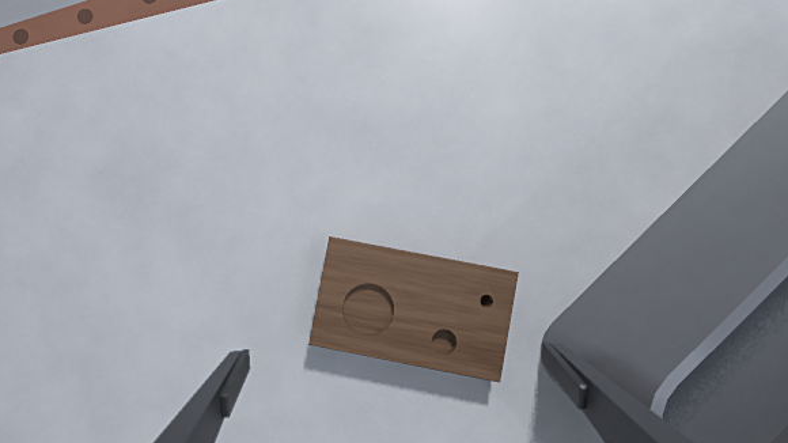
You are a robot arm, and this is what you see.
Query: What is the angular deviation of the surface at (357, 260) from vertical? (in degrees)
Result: 90 deg
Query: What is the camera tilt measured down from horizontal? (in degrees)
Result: 87 deg
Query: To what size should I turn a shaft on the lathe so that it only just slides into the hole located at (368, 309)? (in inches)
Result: 1 inch
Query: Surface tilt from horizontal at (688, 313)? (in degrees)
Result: 90 deg
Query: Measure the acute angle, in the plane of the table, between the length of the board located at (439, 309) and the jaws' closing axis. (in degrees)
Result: 12 deg
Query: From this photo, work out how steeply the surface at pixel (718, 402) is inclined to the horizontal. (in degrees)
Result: 0 deg
